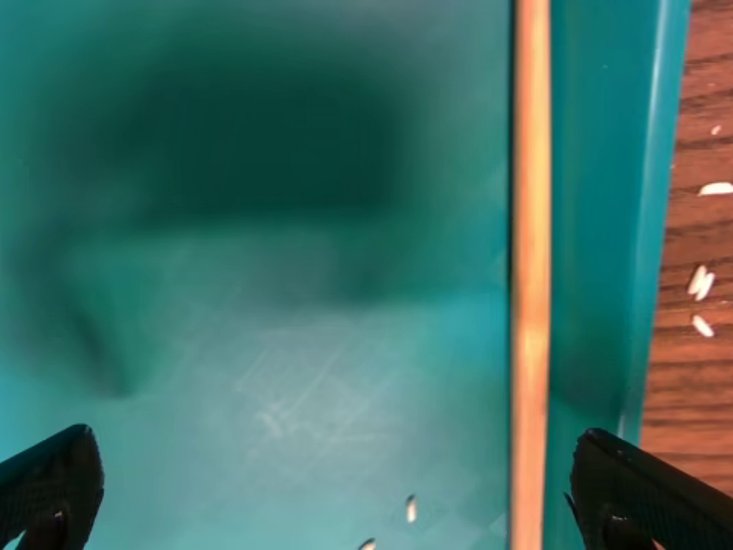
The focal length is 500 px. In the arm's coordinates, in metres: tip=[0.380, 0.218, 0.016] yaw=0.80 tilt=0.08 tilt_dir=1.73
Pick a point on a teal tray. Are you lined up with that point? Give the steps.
Teal tray: pixel (278, 306)
Where the gripper would land: (330, 398)
Gap right in the picture ≈ -0.011 m
Gap up in the picture ≈ 0.023 m
Picture right, in the arm's axes = (cos(yaw), sin(yaw)) = (cos(0.80), sin(0.80)) = (0.697, 0.717)
Picture up, in the arm's axes = (-sin(yaw), cos(yaw)) = (-0.717, 0.697)
Move = gap right × picture right + gap up × picture up = -0.011 × (0.697, 0.717) + 0.023 × (-0.717, 0.697) = (-0.024, 0.008) m
Goal = tip + move = (0.380, 0.218) + (-0.024, 0.008) = (0.356, 0.226) m
Distance to move = √((-0.024)² + 0.008²) = 0.025 m
Lined up (within 0.02 m)? 0.025 ≥ 0.02, so no
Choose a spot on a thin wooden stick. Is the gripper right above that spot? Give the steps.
Thin wooden stick: pixel (532, 262)
Where the gripper would land: (330, 398)
Gap right in the picture ≈ 0.039 m
Gap up in the picture ≈ 0.034 m
Picture right, in the arm's axes = (cos(yaw), sin(yaw)) = (cos(0.80), sin(0.80)) = (0.697, 0.717)
Picture up, in the arm's axes = (-sin(yaw), cos(yaw)) = (-0.717, 0.697)
Move = gap right × picture right + gap up × picture up = 0.039 × (0.697, 0.717) + 0.034 × (-0.717, 0.697) = (0.003, 0.052) m
Goal = tip + move = (0.380, 0.218) + (0.003, 0.052) = (0.383, 0.270) m
Distance to move = √(0.003² + 0.052²) = 0.052 m
Lined up (within 0.02 m)? 0.052 ≥ 0.02, so no
